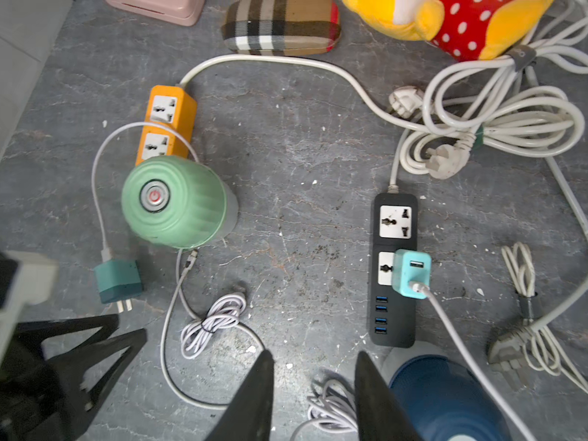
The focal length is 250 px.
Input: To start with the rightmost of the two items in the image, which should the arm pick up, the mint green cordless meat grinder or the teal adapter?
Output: The teal adapter
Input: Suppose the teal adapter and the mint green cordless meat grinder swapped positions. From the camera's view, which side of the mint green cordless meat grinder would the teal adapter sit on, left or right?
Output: Left
